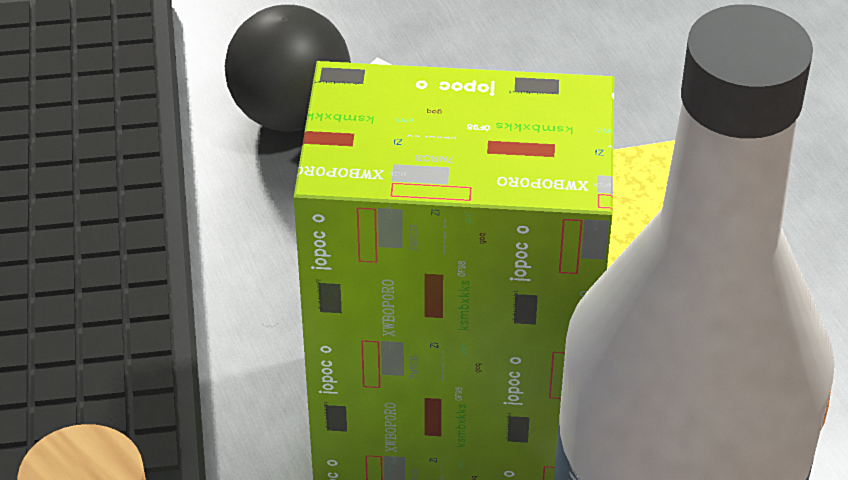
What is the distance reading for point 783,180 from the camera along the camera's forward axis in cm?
48.5

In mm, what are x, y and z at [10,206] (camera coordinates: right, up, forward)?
(-176, 14, 821)

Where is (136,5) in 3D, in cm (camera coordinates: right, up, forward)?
(-13.6, 11.1, 91.1)

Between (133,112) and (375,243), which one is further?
(133,112)

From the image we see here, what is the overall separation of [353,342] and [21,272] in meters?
0.184

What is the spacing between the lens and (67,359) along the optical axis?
0.763m

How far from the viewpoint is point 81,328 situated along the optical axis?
77.8 centimetres

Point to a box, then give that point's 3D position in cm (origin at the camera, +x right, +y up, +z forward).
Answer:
[446, 264], at (0.8, -0.8, 64.5)

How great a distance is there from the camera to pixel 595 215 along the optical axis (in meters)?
0.623

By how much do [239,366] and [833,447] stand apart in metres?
0.239

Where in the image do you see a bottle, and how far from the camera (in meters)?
(708, 289), 0.502 meters

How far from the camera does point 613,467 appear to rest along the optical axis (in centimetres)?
54.0

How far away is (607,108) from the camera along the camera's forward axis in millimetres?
655

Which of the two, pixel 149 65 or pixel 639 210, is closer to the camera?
pixel 639 210

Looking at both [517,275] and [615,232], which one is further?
[615,232]

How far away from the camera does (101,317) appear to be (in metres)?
0.778

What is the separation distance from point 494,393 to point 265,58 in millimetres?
218

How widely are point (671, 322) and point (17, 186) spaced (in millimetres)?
403

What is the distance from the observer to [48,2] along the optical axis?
2.994 feet
